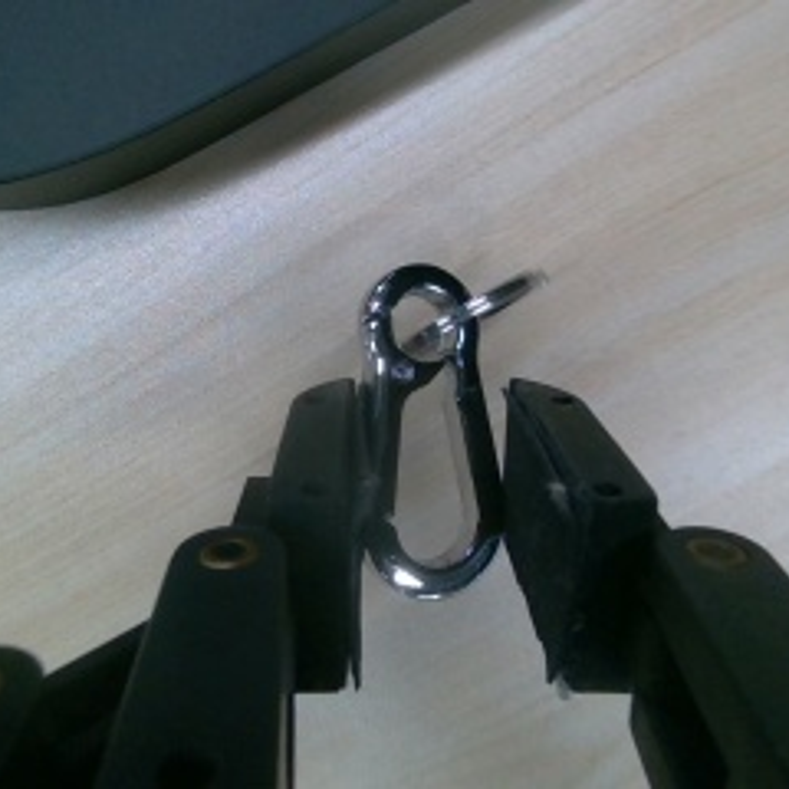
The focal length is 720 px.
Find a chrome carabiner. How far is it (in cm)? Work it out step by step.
Location: (429, 580)
Edges: (426, 264), (434, 596)
Size in pixels = sqrt((434 - 426)^2 + (596 - 264)^2) = 332 px
True size ≈ 4.8 cm
Distance = focal length * true size / size in pixels = 720 * 4.8 / 332 = 10.4 cm
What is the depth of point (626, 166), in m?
0.136
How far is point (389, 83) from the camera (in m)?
0.130
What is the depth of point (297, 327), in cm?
13.7
